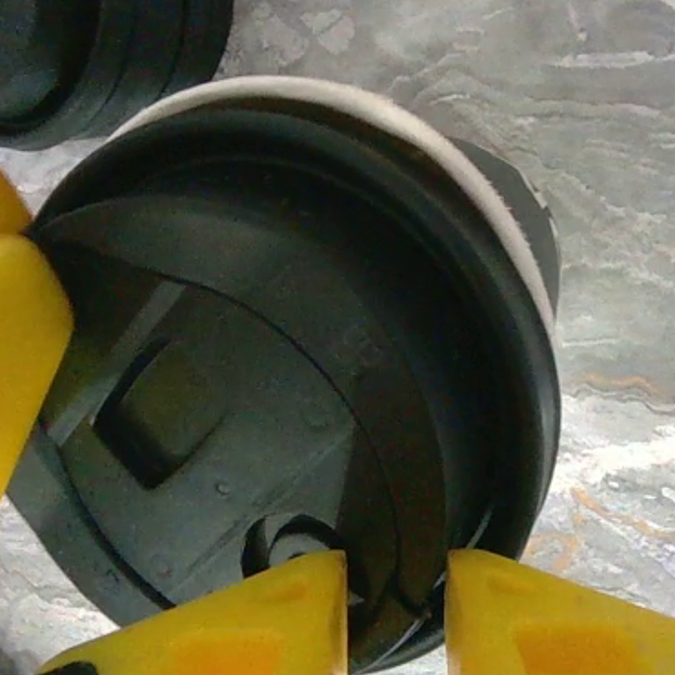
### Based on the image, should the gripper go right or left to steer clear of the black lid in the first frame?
right

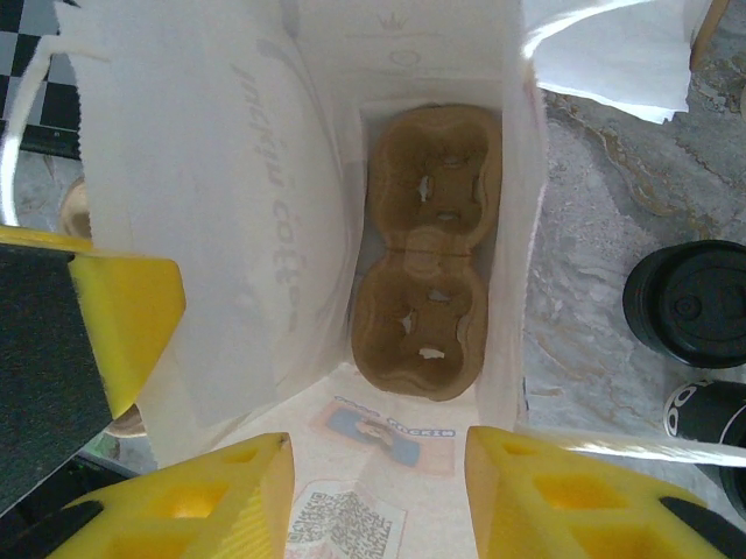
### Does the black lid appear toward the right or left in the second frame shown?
right

